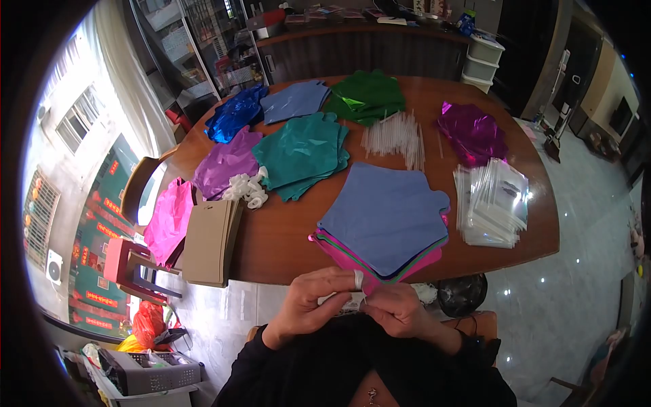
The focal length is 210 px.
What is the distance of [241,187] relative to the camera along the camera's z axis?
42.2 centimetres

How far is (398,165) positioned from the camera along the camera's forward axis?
0.460 meters

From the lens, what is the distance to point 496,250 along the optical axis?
348 mm

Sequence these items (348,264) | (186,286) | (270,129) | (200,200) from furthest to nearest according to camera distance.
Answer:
1. (186,286)
2. (270,129)
3. (200,200)
4. (348,264)

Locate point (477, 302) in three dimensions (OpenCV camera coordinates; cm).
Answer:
(64.3, 45.2, 74.7)

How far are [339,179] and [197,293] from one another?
1365 millimetres

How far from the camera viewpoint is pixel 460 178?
0.433 m

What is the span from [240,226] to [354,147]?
1.059 ft

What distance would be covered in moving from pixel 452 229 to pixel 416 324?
21.8 centimetres

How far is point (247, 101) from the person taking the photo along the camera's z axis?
646 millimetres

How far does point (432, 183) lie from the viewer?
0.430m

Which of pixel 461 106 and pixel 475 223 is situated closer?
pixel 475 223

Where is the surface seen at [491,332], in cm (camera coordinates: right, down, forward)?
(56.0, 46.8, 51.0)

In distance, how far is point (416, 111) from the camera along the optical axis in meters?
0.552

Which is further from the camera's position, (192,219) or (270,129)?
(270,129)

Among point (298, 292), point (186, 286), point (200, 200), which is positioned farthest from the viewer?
point (186, 286)

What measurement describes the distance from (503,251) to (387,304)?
0.316 m

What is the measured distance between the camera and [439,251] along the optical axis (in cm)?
35.9

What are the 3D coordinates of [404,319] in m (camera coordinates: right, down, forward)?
(0.083, 0.149, 0.237)

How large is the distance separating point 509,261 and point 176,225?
0.825 metres

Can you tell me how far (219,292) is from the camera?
3.620 feet

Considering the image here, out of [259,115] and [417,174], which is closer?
[417,174]

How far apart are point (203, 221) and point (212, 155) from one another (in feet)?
0.843
